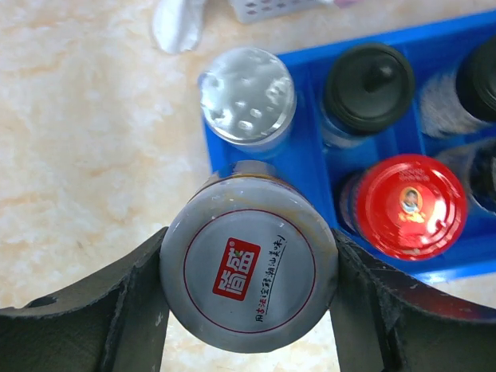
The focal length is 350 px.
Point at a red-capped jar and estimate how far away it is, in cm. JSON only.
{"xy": [403, 206], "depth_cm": 20.9}
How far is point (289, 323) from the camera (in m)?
0.113
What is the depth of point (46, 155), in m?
0.380
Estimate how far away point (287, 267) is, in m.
0.111
